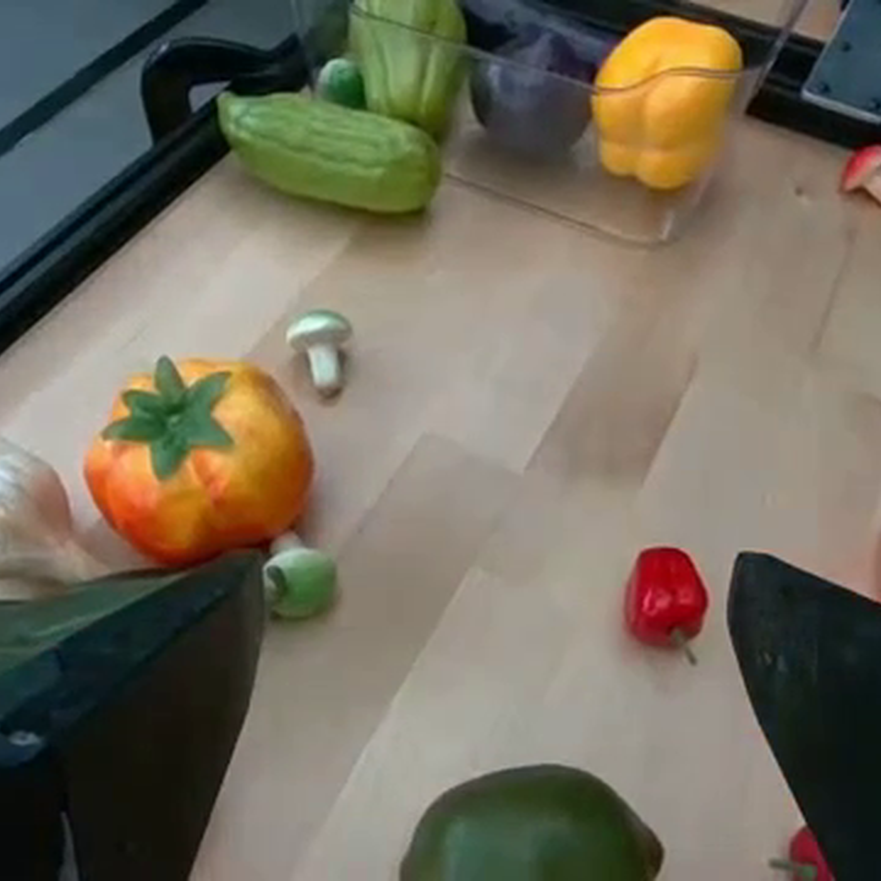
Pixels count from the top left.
Query: Going straight to the orange tomato at pixel [199, 453] from the garlic bulb, does the wrist move toward the image's right or left side?
Result: right
Query: Would swinging the camera left bring the garlic bulb closer to the middle of the image?
Result: yes
Query: Towing the green fruit at pixel [532, 823] and the green cucumber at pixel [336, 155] away from the lens together, is the green fruit at pixel [532, 823] the trailing one?
Result: yes
Query: With a depth crop keeping only points closer than some threshold, which of the green cucumber or the orange tomato at pixel [199, 453] could be kept while the other is removed?
Result: the orange tomato
Query: If the camera image were flipped horizontally, on which side of the green fruit at pixel [532, 823] would the orange tomato at pixel [199, 453] appear, right or left?
Result: right
Query: From the viewpoint of someone facing the lens, which side is the green fruit at pixel [532, 823] on when compared to the green cucumber, right or left?
Result: left
